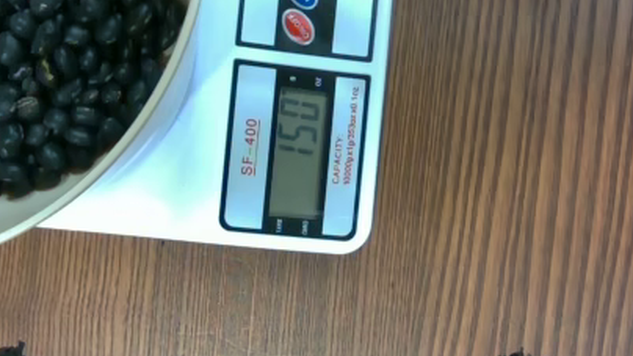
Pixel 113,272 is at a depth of 0.22 m.
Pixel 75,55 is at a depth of 0.16 m.
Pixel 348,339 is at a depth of 0.22 m.
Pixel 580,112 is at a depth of 0.23 m.
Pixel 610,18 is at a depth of 0.23 m.
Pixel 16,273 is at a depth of 0.21 m.
